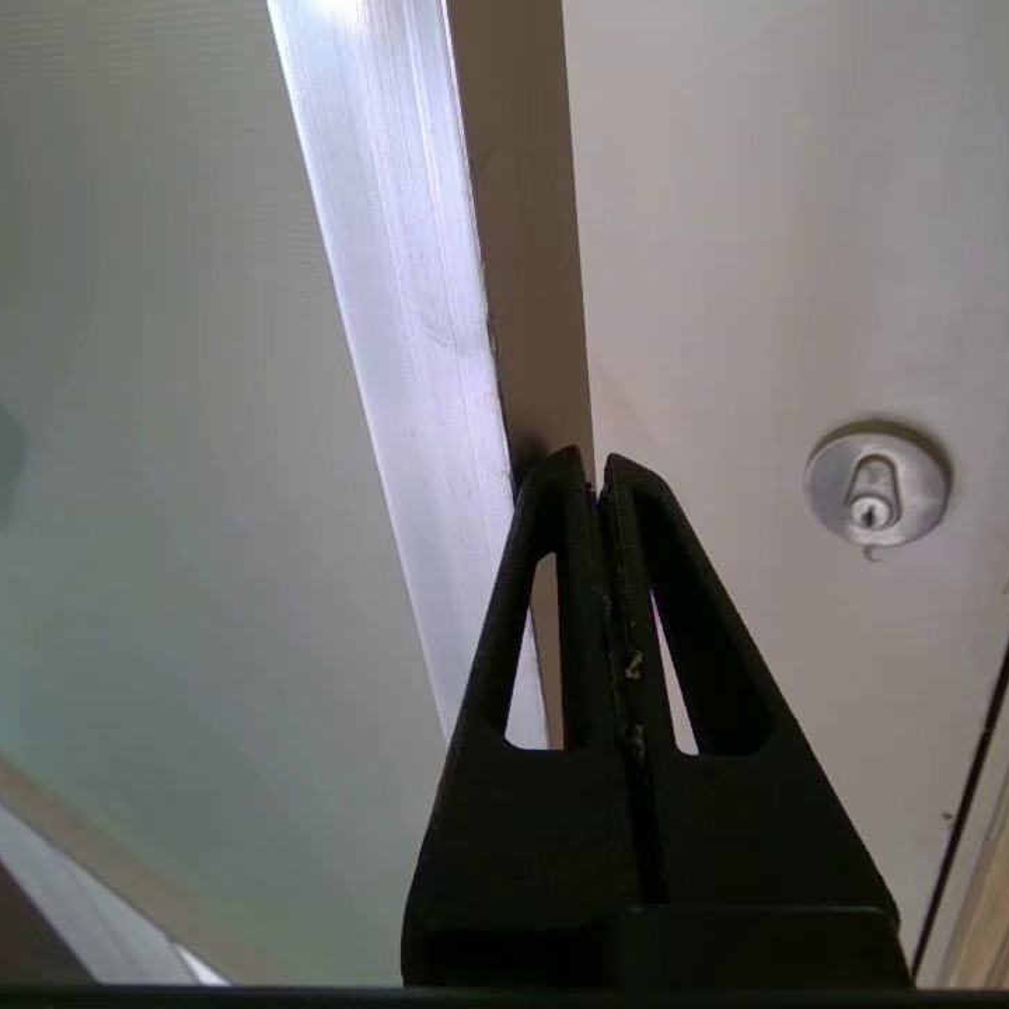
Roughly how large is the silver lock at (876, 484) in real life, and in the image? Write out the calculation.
Actual size ≈ 4.8 cm
Edge pixels: (805, 484), (948, 484)
Size in the image = 948 - 805 = 143 px
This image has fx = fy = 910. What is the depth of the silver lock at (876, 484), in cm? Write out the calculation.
Depth = focal length × actual size / size in the image = 910 × 4.8 / 143 = 30.5 cm
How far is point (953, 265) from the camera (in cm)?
27.3
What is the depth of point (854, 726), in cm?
38.9
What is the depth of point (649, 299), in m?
0.322
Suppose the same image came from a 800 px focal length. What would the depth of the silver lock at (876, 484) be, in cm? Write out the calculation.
Depth = focal length × actual size / size in the image = 800 × 4.8 / 143 = 26.9 cm
